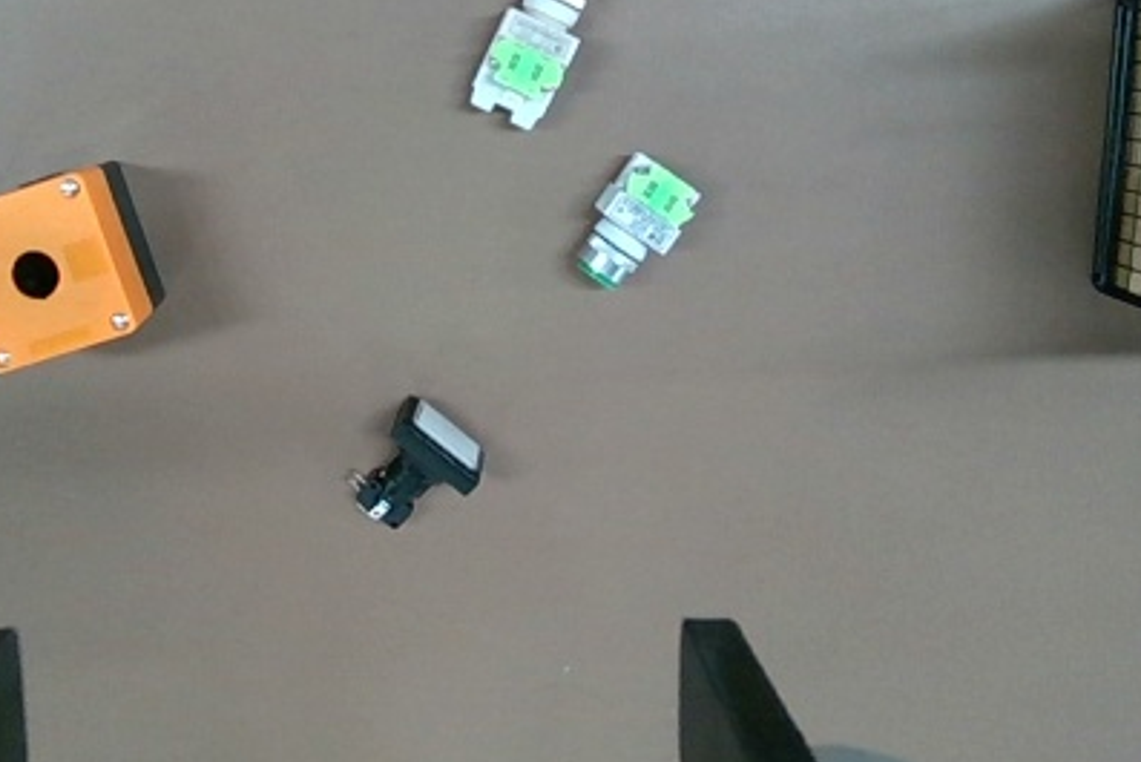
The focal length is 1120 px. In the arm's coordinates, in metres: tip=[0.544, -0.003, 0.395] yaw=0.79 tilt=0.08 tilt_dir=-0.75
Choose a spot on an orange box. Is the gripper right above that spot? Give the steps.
Orange box: pixel (53, 265)
Going straight down, the gripper lands at: (406, 214)
Gap right in the picture ≈ -0.163 m
Gap up in the picture ≈ -0.013 m
Picture right, in the arm's axes = (cos(yaw), sin(yaw)) = (cos(0.79), sin(0.79)) = (0.704, 0.710)
Picture up, in the arm's axes = (-sin(yaw), cos(yaw)) = (-0.710, 0.704)
Move = gap right * picture right + gap up * picture up = -0.163 * (0.704, 0.710) + (-0.013) * (-0.710, 0.704) = (-0.106, -0.125) m
Target = tip + move = (0.544, -0.003) + (-0.106, -0.125) = (0.438, -0.128) m
Length of the move = sqrt((-0.106)^2 + (-0.125)^2) = 0.164 m
Lined up (within 0.02 m)? 0.164 >= 0.02, so no
